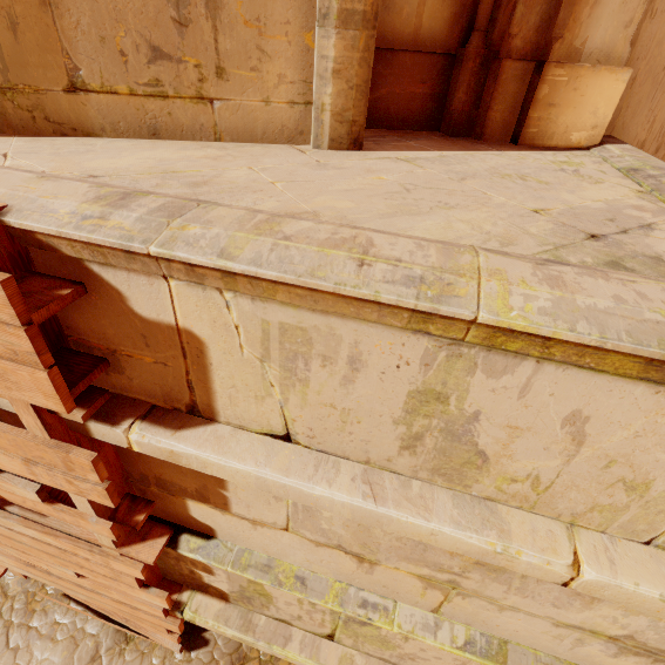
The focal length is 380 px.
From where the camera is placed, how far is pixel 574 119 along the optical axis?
308 centimetres

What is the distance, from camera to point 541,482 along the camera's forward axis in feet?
4.58

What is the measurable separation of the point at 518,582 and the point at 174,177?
2.55 meters

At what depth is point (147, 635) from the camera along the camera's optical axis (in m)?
3.55

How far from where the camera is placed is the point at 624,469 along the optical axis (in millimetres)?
1259

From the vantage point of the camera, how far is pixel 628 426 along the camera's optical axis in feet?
3.80

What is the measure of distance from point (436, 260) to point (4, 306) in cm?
134

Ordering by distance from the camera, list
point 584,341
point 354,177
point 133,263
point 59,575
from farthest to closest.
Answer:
1. point 59,575
2. point 354,177
3. point 133,263
4. point 584,341

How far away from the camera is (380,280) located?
107cm

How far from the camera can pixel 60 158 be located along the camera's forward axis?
6.21 feet

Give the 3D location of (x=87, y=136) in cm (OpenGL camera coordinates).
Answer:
(-154, 123, -231)

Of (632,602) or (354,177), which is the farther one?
(354,177)

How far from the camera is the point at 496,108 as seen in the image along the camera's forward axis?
9.94 feet

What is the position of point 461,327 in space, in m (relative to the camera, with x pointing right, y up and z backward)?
(0.36, 0.01, -1.07)

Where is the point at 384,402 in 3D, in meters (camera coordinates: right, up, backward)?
(0.19, -0.25, -1.37)

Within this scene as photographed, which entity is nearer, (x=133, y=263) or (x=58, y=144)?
(x=133, y=263)

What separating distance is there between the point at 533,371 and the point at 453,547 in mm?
808

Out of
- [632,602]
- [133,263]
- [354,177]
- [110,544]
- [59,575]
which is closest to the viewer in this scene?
[133,263]

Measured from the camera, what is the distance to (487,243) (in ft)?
4.68

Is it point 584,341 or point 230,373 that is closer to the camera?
point 584,341

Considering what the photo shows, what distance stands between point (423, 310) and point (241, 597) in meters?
2.91

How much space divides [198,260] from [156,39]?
1829mm

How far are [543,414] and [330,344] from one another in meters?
0.72
